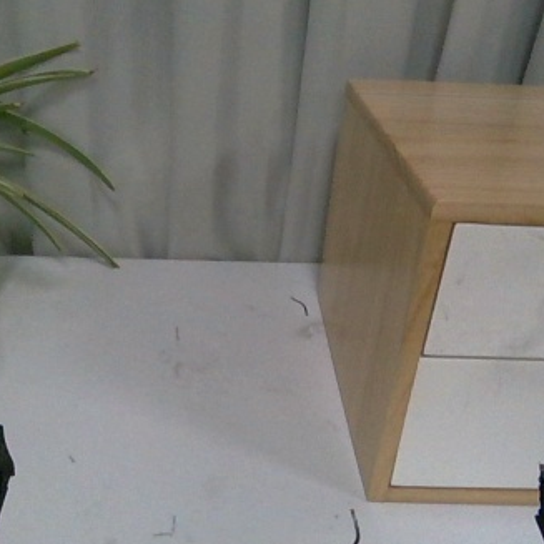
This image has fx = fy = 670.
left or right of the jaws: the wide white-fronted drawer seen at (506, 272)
Right
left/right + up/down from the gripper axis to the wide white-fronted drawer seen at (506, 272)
5.7 inches right, 3.4 inches down
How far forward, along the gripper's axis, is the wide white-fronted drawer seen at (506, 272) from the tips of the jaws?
8.6 inches
